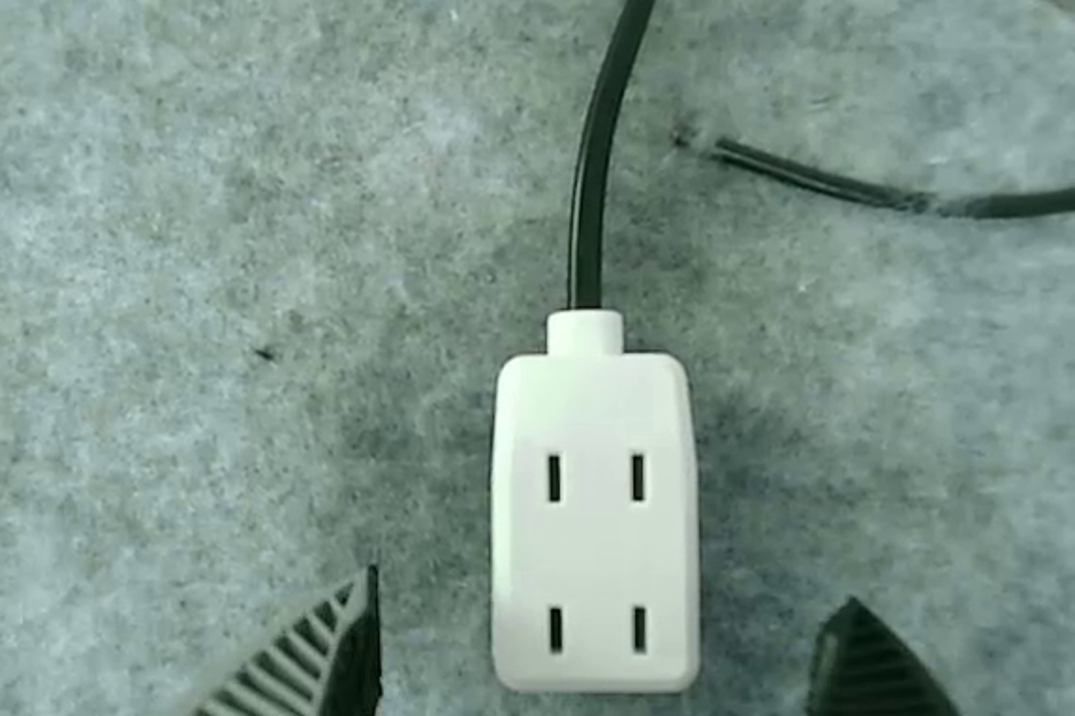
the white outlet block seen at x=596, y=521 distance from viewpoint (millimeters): 114
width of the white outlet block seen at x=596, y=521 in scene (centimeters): 2.7
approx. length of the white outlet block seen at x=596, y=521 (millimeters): 52
